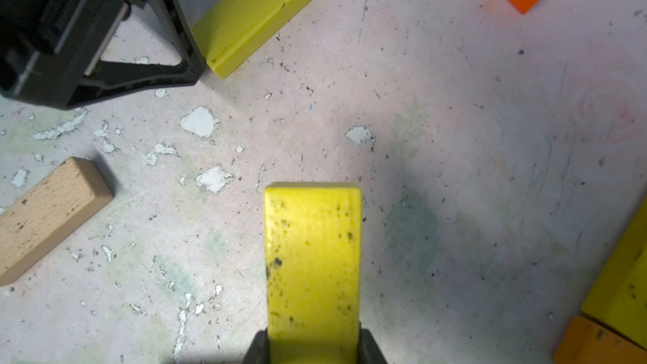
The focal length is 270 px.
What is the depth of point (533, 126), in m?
0.155
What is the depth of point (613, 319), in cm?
13.4
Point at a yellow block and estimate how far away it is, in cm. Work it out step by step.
Pixel: (312, 213)
Edge pixels: (268, 300), (358, 300)
Size in the image = 358 - 268 = 90 px
Actual size ≈ 2.8 cm
Depth = focal length * actual size / size in the image = 270 * 2.8 / 90 = 8.4 cm
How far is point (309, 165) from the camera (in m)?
0.164
